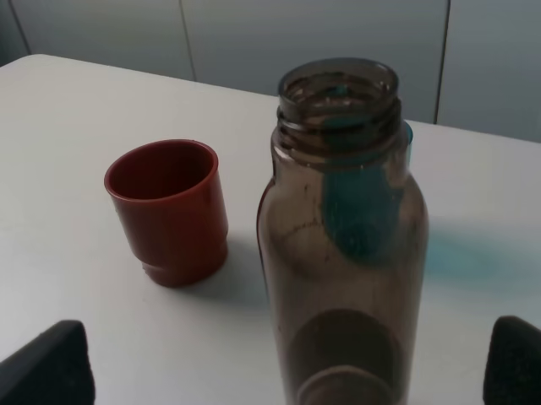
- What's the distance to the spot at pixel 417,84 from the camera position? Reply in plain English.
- Looks like 69.9 cm.
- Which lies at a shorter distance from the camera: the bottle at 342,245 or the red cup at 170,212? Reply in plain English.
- Going with the bottle.
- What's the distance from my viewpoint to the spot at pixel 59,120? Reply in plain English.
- Its depth is about 64.5 cm.
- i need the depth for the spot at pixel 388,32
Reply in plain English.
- Looks like 67.5 cm.
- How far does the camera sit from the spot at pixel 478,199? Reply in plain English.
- Maybe 46.0 cm.
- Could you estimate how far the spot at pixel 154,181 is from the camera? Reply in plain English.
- Looks like 39.7 cm.
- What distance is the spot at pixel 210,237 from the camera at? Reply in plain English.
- About 37.5 cm.
